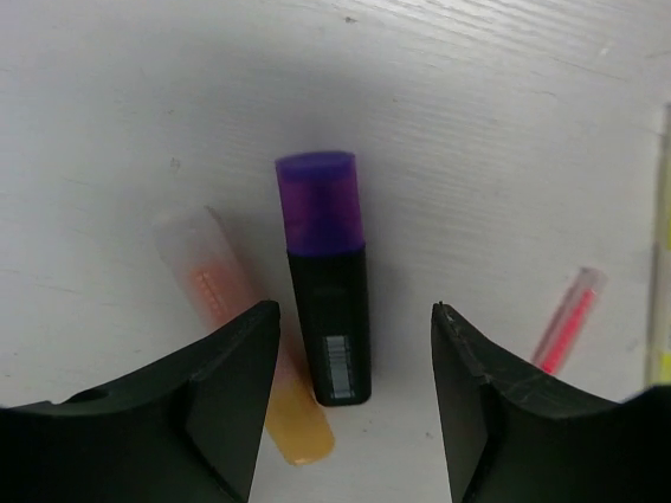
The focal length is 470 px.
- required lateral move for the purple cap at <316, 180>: Left
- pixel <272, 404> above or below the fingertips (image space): Below
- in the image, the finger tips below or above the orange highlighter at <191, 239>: Below
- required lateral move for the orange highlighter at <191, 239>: Left
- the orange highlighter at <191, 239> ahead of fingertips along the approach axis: 3.2 centimetres
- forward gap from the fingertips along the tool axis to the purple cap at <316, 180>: 3.1 centimetres
